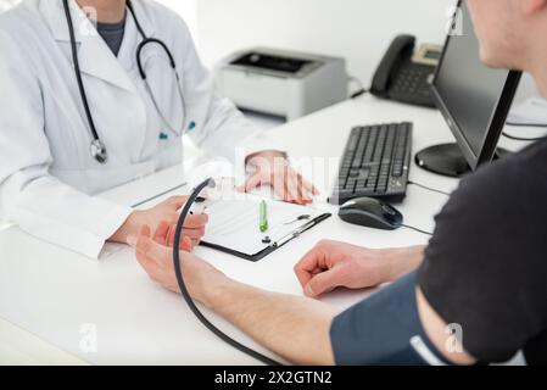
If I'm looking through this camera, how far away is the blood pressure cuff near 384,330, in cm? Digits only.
151
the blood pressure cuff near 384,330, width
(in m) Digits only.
0.15
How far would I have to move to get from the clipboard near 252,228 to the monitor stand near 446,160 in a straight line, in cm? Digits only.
63
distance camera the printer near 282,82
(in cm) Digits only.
315
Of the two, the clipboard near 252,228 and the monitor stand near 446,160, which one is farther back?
monitor stand
